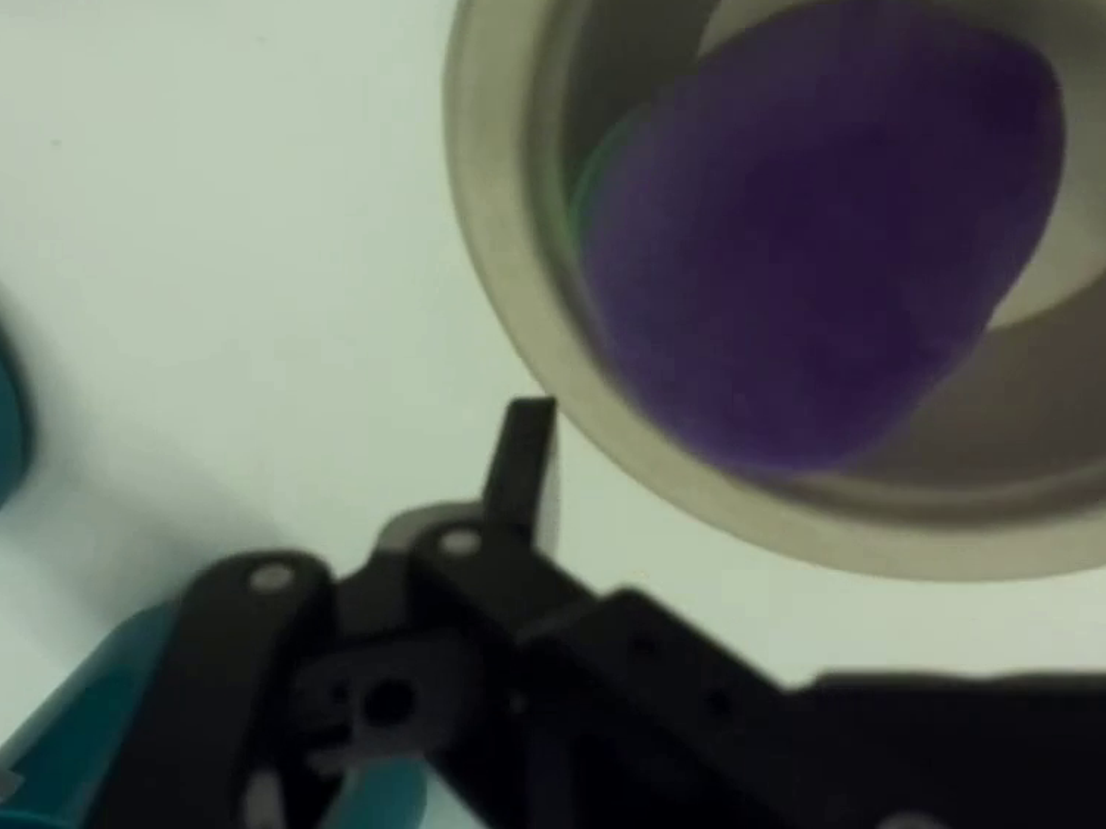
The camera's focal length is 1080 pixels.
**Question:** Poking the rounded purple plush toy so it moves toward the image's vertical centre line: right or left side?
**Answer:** right

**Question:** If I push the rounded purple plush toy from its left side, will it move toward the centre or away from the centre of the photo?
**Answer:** away from the centre

